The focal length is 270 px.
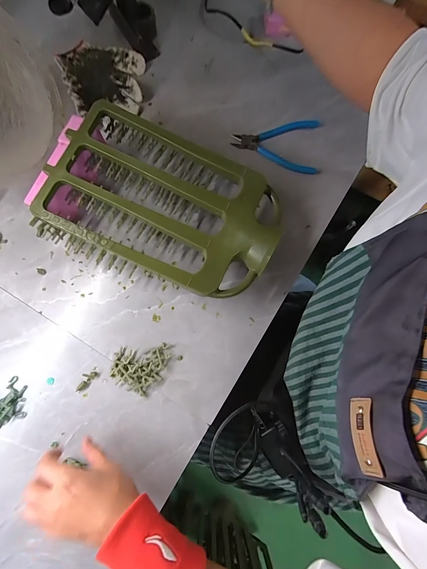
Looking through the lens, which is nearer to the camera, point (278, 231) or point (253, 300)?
point (278, 231)

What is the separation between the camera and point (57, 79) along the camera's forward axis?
0.552m

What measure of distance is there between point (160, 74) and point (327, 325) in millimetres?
574

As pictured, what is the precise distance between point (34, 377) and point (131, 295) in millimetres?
192

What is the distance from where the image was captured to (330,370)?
35.2 centimetres

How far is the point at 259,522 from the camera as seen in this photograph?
0.948 metres

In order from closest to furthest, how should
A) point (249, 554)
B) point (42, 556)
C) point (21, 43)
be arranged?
1. point (42, 556)
2. point (21, 43)
3. point (249, 554)

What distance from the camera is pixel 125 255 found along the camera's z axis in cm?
37.6

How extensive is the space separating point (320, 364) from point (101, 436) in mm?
328

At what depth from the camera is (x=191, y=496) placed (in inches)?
37.75

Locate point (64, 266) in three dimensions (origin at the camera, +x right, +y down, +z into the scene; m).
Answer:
(-0.247, -0.024, 0.446)

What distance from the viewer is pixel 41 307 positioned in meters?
0.426

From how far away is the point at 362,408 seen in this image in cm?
21.3

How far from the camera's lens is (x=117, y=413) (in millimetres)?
374

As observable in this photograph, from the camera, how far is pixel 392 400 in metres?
0.198

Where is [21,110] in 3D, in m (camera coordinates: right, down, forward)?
(-0.326, -0.287, 0.490)

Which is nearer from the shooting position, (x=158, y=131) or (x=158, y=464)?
(x=158, y=464)

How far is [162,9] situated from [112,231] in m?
0.641

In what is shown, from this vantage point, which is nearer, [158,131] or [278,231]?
[278,231]

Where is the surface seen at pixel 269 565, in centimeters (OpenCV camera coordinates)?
(19.0, 96.7, 80.5)

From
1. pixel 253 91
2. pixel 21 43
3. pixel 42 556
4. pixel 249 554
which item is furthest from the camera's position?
pixel 249 554

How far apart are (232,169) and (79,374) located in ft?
1.273

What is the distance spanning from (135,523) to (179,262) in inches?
13.43
